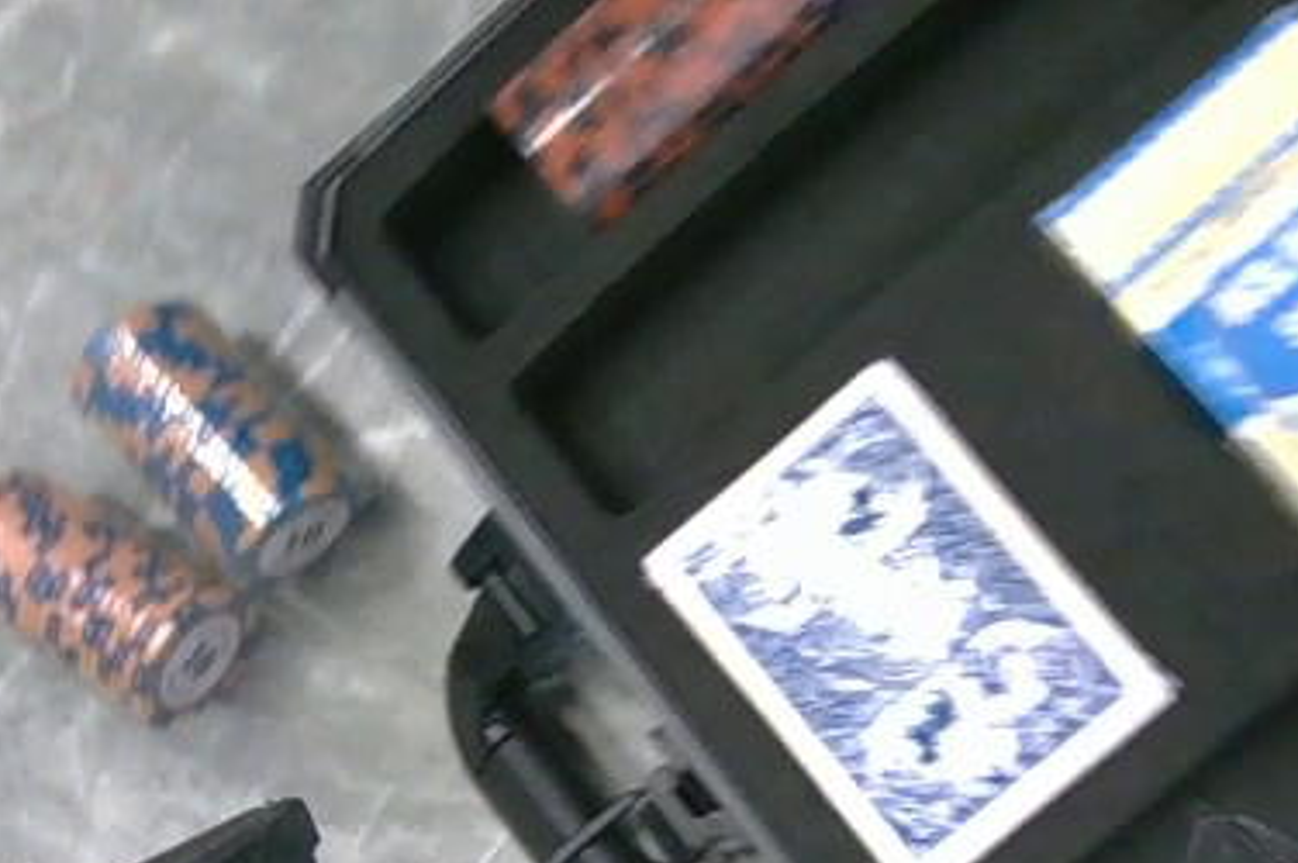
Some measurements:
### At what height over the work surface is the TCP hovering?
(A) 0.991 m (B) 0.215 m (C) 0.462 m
B

